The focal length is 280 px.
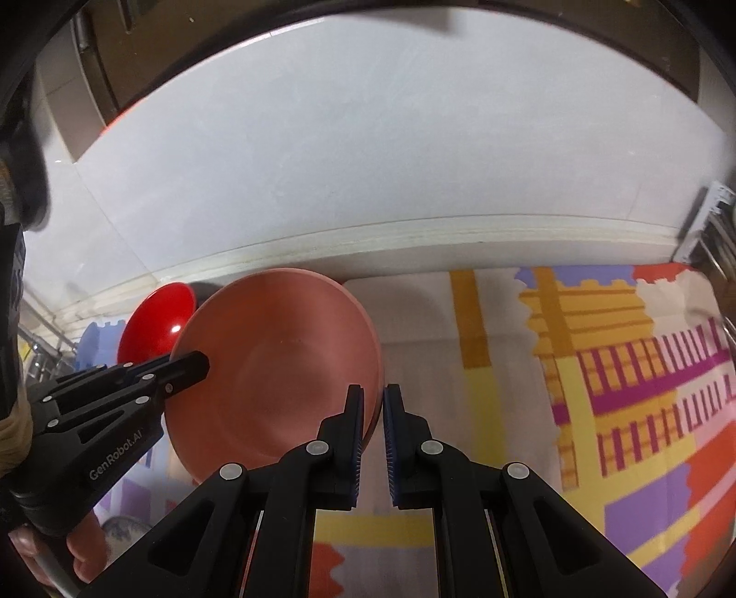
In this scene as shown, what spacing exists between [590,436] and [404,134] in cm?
27.6

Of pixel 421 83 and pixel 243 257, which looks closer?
pixel 421 83

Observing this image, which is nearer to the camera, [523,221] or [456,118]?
[456,118]

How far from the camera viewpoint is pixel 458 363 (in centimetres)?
22.0

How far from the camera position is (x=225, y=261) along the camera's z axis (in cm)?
27.0

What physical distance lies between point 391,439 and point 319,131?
199mm

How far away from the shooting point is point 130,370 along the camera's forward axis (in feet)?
0.366

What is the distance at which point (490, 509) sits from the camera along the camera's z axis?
0.203 ft

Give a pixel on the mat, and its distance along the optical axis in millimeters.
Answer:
(598, 368), 193 millimeters

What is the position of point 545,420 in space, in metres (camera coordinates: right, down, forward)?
(0.135, 0.081, 0.181)

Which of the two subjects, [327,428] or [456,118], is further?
[456,118]

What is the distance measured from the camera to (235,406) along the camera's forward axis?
0.157 m

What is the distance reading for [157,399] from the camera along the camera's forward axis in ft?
0.324

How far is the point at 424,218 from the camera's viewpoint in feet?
0.788

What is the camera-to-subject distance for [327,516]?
166 mm

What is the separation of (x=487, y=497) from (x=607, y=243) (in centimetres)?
31.1

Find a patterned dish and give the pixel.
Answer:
(124, 529)

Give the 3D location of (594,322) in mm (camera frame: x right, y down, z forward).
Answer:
(218, 6, 216)

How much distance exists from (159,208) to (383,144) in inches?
8.75
